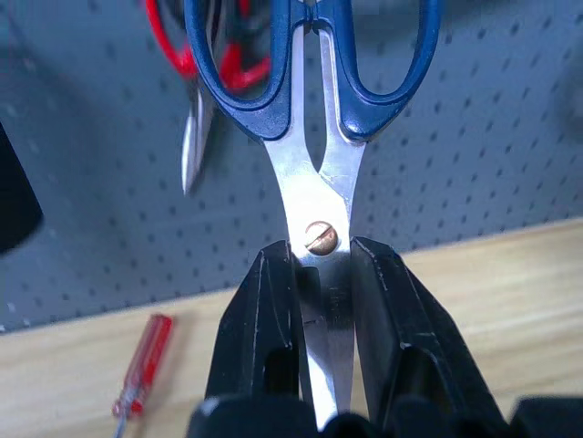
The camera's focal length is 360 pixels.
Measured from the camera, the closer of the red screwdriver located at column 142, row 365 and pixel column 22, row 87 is pixel column 22, row 87.
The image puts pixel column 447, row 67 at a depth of 255 mm.
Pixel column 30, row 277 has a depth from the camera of 316 mm.
